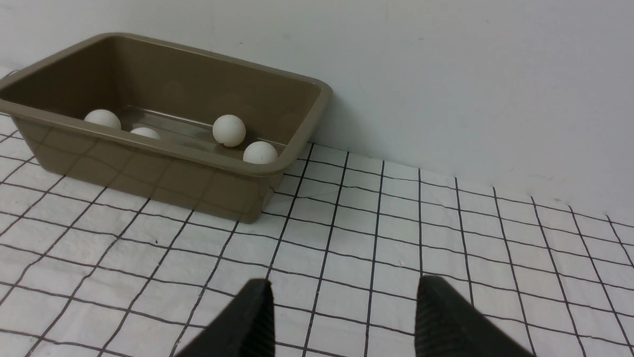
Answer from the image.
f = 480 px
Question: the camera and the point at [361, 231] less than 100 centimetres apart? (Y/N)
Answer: Y

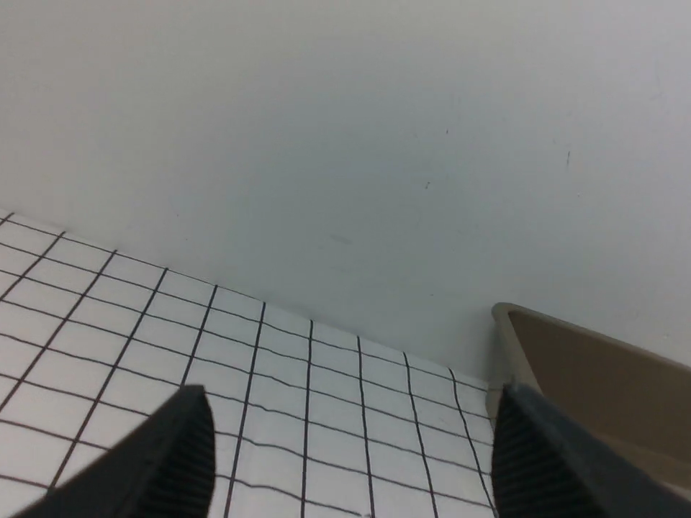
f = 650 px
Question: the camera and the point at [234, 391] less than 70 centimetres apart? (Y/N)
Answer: Y

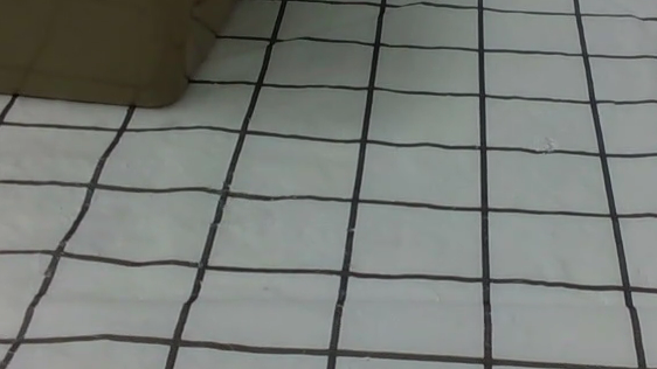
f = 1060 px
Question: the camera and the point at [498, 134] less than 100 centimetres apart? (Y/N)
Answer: Y

